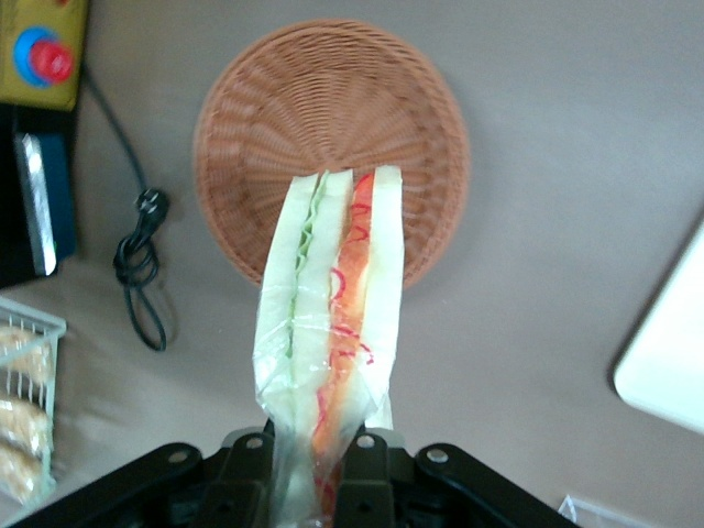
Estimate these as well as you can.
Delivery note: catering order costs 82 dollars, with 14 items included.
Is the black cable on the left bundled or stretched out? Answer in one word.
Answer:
Bundled
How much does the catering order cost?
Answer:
The catering order costs 82 dollars.
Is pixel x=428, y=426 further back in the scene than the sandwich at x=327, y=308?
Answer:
Yes.
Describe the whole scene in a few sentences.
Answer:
A black gripper holds a wrapped sandwich with white bread and green and orange fillings over a round brown wicker basket on a grey surface. On the left are a yellow box with a red button, a black cable and a pale wire rack holding wrapped food. A white object with a rounded corner is at the right edge.
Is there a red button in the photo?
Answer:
Yes, there is a red button at the top left.
